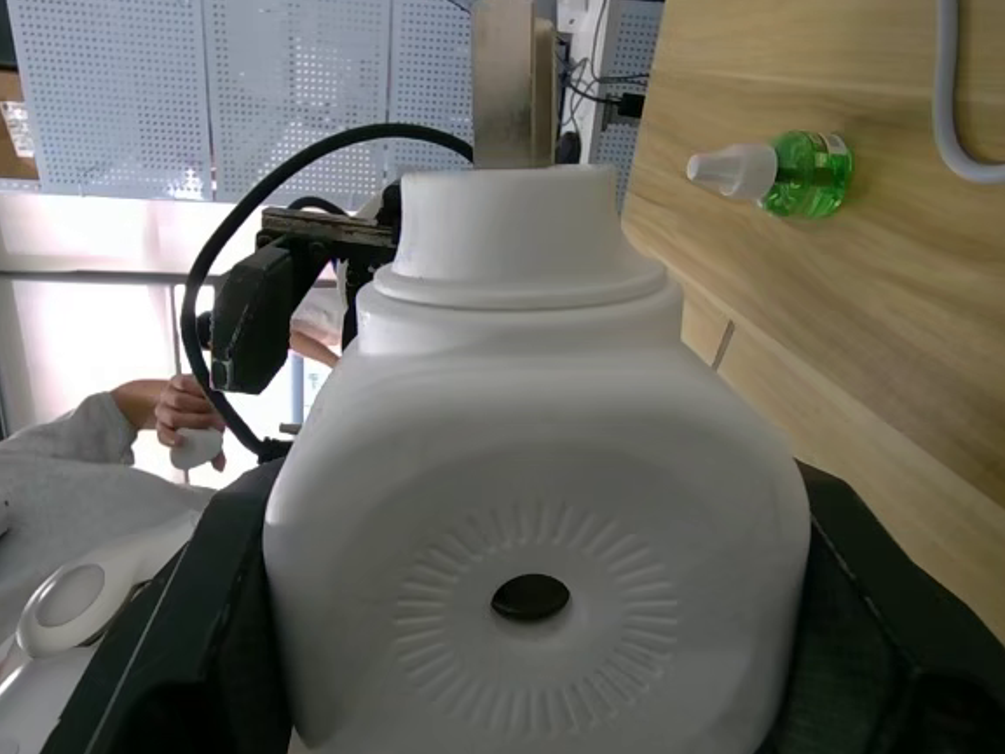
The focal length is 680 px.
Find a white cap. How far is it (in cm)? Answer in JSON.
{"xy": [738, 171], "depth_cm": 35.1}
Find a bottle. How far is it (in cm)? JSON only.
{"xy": [796, 175], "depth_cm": 34.2}
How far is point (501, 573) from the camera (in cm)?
7.1
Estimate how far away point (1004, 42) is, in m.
0.249
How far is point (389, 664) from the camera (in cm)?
7.3
